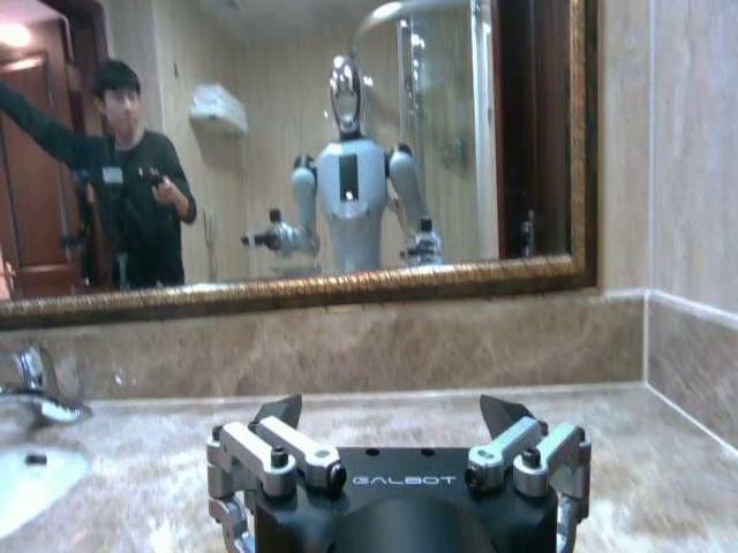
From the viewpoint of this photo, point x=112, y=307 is 785 millimetres away.
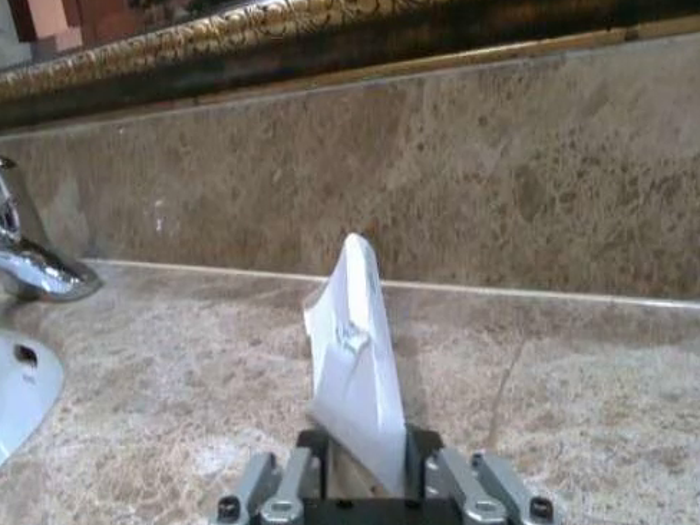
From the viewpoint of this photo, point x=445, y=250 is 362 millimetres away.
